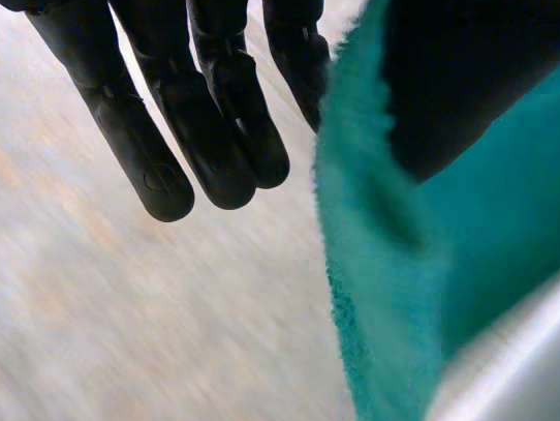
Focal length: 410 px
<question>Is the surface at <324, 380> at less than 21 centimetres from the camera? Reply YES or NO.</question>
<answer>NO</answer>
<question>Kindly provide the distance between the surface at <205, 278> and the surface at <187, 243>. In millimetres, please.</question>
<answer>48 millimetres</answer>
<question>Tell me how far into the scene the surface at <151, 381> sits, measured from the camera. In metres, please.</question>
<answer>0.452 metres</answer>
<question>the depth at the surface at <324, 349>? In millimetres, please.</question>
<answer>480 millimetres</answer>
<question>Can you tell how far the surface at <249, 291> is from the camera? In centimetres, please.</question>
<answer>48.8 centimetres</answer>
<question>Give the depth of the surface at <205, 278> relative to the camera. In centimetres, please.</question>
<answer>48.6 centimetres</answer>
